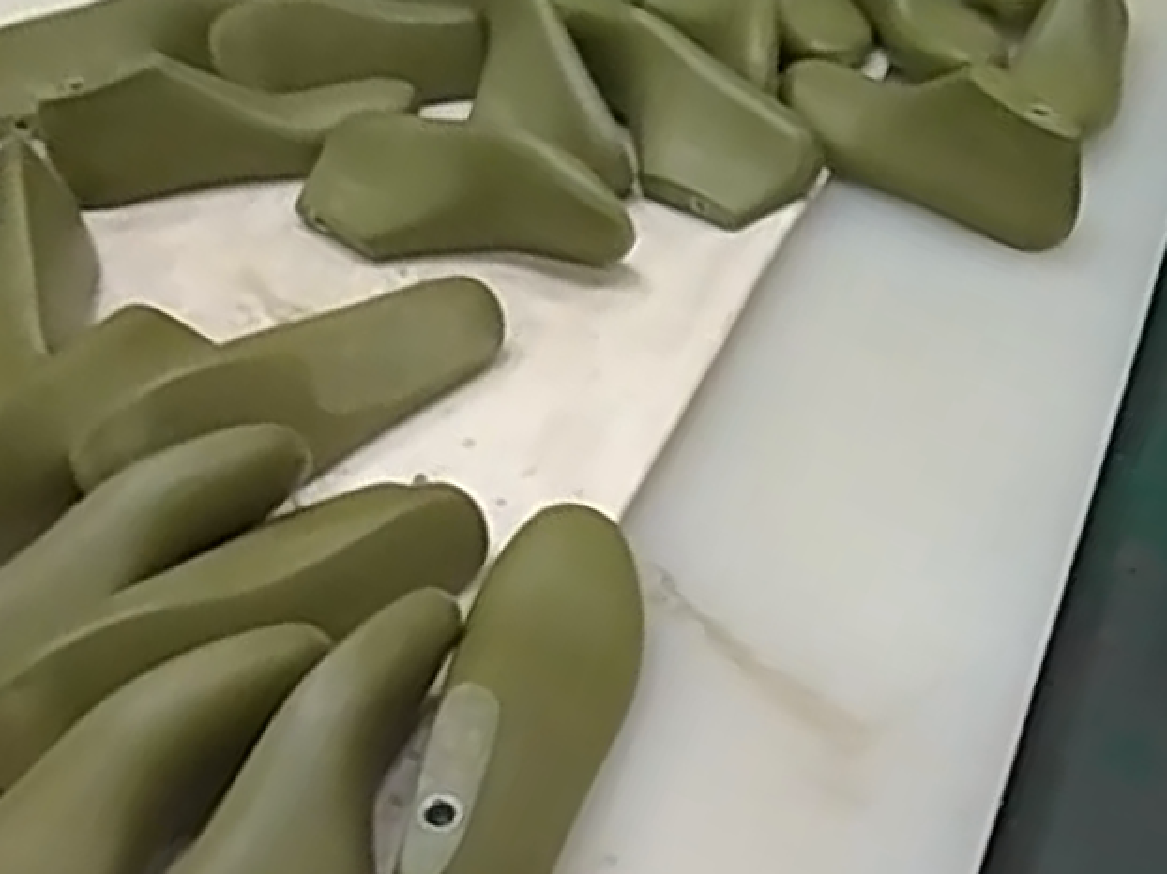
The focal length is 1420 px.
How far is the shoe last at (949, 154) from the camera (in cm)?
95.9
